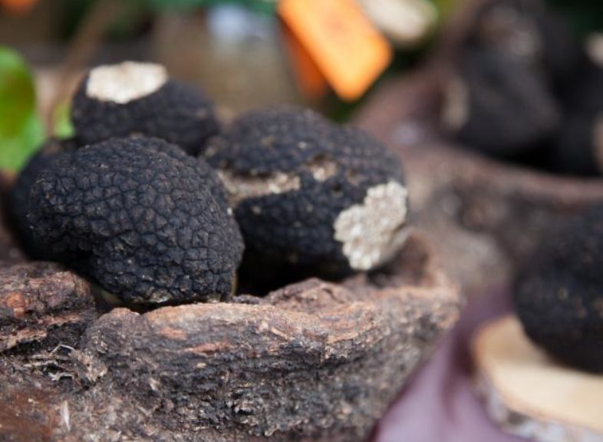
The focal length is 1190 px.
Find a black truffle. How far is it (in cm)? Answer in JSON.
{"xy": [138, 222], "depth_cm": 28.0}
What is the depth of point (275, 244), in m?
0.318
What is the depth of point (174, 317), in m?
0.272
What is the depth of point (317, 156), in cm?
31.5
